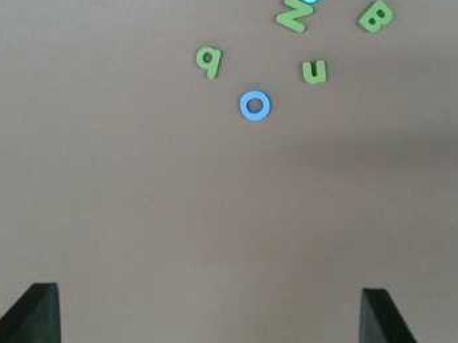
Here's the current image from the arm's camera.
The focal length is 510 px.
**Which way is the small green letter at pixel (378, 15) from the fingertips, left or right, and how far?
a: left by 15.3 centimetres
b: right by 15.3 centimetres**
b

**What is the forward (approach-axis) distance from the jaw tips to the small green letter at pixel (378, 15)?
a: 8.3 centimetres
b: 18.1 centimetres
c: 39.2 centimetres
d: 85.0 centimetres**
c

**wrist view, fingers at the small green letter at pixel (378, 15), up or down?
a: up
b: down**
a

